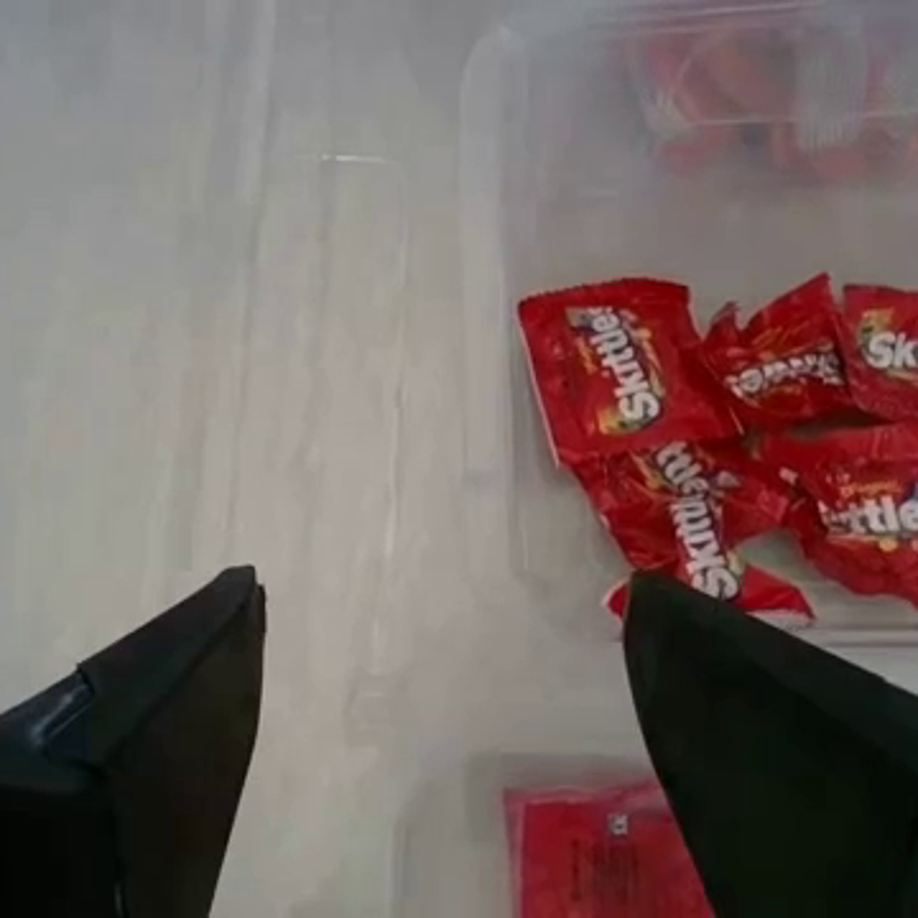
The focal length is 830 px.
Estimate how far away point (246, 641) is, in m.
0.09
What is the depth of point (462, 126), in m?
0.39
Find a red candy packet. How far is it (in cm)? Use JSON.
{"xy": [623, 383], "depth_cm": 33.1}
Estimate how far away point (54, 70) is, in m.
0.43
